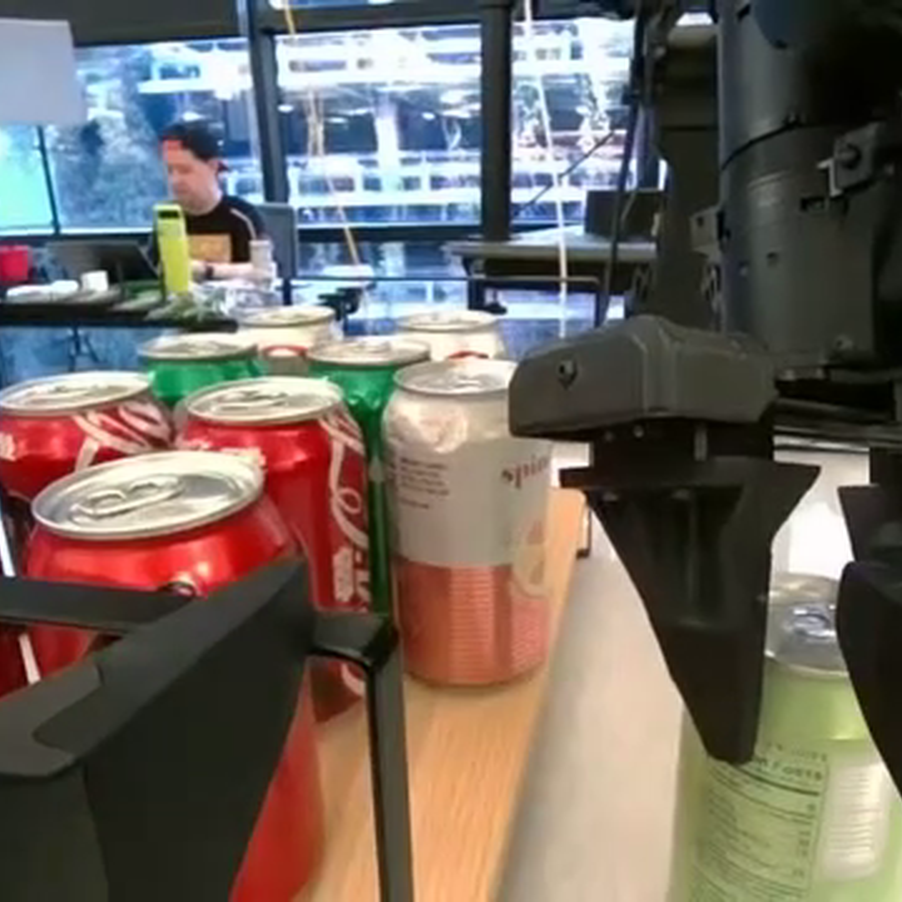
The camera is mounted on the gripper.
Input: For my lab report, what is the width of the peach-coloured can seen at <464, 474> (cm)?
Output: 5.9 centimetres
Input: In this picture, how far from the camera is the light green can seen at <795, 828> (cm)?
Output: 21.2 centimetres
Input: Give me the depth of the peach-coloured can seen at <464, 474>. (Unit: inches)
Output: 11.8 inches
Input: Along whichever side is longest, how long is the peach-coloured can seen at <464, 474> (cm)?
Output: 13.0 centimetres
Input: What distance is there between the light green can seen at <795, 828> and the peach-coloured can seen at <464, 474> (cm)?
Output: 15.5 centimetres
